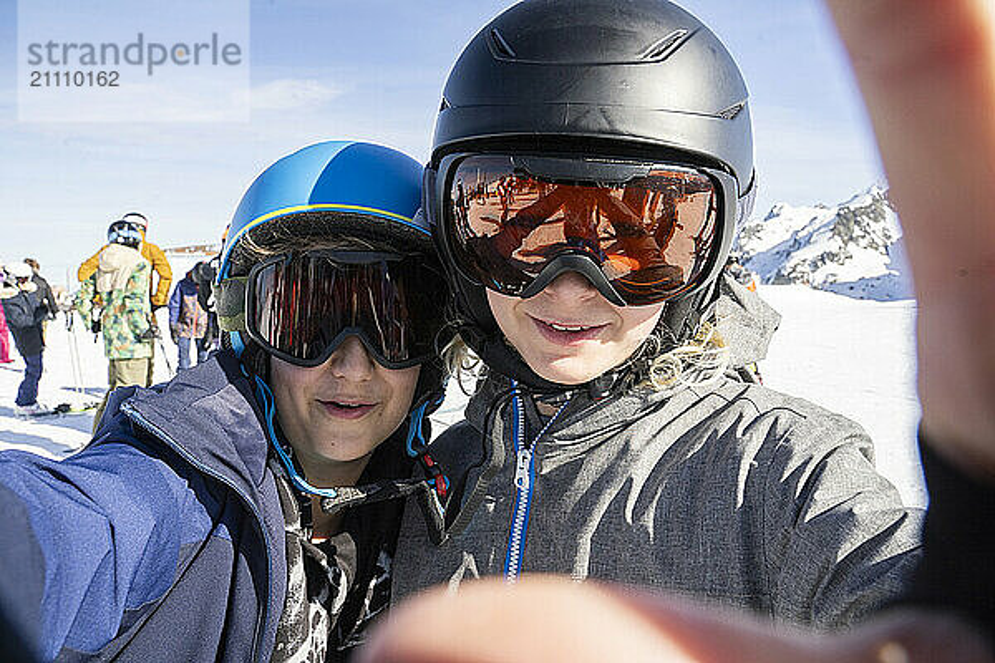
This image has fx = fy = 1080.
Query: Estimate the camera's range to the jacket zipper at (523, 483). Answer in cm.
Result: Approximately 72.4 centimetres.
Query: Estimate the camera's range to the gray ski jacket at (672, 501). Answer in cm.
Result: Approximately 67.2 centimetres.
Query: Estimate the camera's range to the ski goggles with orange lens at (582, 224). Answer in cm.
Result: Approximately 73.9 centimetres.
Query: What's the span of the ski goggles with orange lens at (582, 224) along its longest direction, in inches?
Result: Looks like 7.7 inches.
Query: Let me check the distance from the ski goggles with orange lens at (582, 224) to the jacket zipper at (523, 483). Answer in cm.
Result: Roughly 18.0 centimetres.
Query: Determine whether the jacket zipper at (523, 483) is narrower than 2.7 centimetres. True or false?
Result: true
